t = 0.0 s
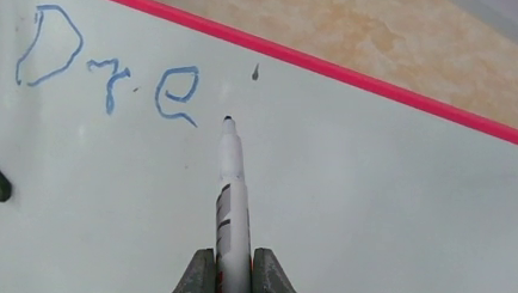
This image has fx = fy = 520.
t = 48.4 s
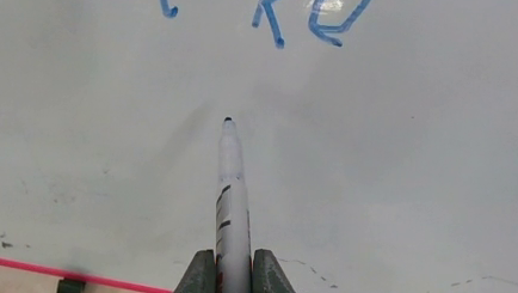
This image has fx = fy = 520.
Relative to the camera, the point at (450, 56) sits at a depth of 7.8 inches.
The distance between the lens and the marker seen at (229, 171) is 6.5 inches.
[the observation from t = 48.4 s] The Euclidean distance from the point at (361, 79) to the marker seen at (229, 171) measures 2.9 inches.
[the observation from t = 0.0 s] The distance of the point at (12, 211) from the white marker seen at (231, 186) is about 8.2 inches.
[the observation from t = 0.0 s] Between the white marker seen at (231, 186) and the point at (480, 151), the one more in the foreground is the white marker seen at (231, 186).
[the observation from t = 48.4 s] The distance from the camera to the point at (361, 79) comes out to 8.2 inches.
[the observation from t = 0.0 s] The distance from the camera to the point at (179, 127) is 10.5 inches.
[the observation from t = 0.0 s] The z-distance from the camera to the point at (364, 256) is 10.8 inches.
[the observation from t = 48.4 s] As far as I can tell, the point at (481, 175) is 9.3 inches from the camera.
